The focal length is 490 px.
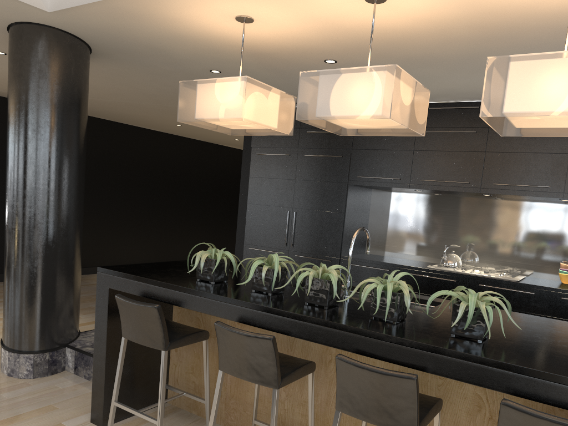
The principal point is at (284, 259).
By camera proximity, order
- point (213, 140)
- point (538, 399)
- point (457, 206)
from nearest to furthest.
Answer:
point (538, 399) < point (457, 206) < point (213, 140)

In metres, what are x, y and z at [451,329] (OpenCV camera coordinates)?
(0.76, 0.31, 2.20)

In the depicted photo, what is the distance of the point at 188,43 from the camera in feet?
12.4

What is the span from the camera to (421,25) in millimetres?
2988

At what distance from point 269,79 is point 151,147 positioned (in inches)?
213

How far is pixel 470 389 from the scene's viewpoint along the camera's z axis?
250 cm

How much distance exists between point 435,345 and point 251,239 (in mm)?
4523

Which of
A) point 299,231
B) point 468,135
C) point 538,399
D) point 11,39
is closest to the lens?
point 538,399

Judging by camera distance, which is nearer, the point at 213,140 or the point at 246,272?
the point at 246,272

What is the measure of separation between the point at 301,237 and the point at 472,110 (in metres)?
2.33

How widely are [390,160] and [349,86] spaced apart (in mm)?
2935

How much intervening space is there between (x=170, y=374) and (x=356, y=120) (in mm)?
2298

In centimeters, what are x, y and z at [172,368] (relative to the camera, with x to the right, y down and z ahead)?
(-84, 81, 368)

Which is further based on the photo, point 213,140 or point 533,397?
point 213,140

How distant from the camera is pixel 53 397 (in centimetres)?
365

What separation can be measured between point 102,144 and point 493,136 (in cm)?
653

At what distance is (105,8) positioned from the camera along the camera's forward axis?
319 centimetres

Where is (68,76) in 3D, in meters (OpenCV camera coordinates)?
(-1.69, -1.43, 3.83)

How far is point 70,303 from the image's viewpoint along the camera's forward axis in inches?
165

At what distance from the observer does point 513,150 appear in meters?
4.62

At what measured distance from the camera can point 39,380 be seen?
3928 millimetres

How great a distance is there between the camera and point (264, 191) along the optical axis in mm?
6216

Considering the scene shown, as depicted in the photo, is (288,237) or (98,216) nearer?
(288,237)
